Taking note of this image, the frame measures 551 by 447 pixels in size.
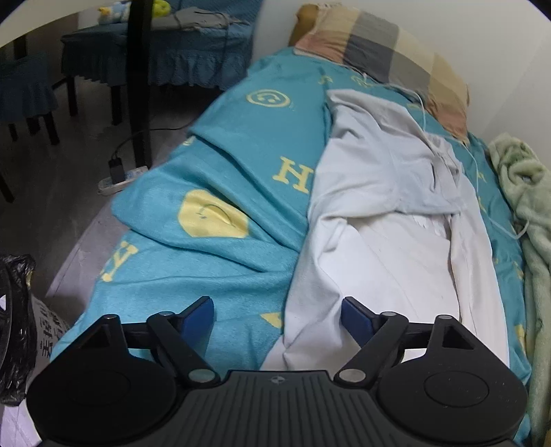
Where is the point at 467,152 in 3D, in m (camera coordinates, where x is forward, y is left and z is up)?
(0.651, -0.628, 0.294)

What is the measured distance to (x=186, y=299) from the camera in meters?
0.18

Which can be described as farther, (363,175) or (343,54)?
(343,54)

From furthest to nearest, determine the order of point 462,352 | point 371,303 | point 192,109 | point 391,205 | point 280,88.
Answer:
point 192,109 → point 280,88 → point 391,205 → point 371,303 → point 462,352

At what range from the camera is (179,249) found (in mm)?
210

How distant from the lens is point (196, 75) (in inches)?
28.77

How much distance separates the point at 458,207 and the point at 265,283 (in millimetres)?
298

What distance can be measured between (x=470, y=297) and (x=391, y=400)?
10.81 inches

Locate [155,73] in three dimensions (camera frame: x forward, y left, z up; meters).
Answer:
(0.695, 0.437, 0.594)

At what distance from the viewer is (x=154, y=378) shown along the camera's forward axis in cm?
5.5

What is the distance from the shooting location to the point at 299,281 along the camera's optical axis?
0.571ft

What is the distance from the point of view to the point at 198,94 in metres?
1.06

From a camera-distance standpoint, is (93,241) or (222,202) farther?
(93,241)

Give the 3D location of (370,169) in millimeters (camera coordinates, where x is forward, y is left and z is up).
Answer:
(286, -109, 85)

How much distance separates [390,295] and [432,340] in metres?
0.12

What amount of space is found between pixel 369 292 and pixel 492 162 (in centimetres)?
88.1

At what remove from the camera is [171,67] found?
68.7 cm

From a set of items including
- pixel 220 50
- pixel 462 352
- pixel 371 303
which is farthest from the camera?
pixel 220 50

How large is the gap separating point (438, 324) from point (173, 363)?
0.10m

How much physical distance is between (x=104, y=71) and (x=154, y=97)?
1.223 ft

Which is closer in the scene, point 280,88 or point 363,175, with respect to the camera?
point 363,175

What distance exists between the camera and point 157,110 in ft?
3.08

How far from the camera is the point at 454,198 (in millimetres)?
311
